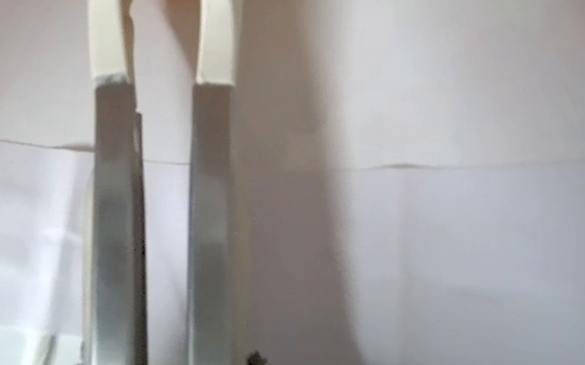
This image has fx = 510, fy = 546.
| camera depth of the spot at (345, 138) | 13.9 cm |
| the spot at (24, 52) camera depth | 13.8 cm |
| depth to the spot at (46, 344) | 15.9 cm |
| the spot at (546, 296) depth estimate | 14.6 cm |
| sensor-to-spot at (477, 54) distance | 13.6 cm |
